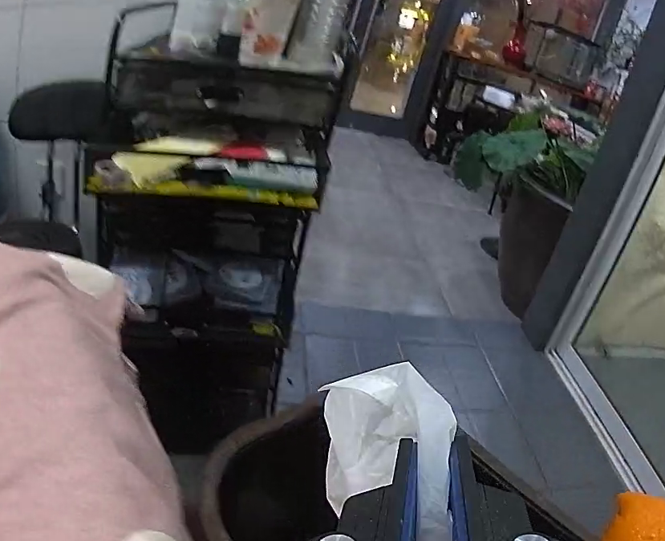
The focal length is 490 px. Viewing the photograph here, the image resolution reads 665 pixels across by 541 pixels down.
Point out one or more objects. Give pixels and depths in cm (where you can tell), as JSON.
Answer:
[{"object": "dark brown trash bin", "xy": [250, 497], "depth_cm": 33.4}, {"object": "white plastic bag", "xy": [383, 433]}, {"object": "potted plant", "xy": [529, 168]}]

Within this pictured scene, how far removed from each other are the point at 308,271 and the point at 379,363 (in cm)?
72.9

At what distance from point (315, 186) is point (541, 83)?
390.2 centimetres

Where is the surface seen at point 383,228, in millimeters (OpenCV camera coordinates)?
(272, -227, 2644)

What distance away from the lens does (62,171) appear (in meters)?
1.015

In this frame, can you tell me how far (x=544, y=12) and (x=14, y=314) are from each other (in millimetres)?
4659

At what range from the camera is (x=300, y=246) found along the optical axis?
80.7cm

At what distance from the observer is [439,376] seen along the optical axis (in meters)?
1.455

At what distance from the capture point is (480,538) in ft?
0.251

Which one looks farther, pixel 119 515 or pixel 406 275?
pixel 406 275

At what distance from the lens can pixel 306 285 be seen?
2.016 metres

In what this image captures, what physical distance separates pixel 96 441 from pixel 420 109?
14.342ft

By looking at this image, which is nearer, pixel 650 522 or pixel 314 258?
pixel 650 522

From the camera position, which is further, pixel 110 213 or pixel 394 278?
pixel 394 278

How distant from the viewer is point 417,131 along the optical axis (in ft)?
14.121

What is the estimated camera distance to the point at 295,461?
0.363m

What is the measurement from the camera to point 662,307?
1.522 metres

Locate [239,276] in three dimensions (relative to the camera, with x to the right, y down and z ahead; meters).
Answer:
(-0.153, 0.008, 0.799)
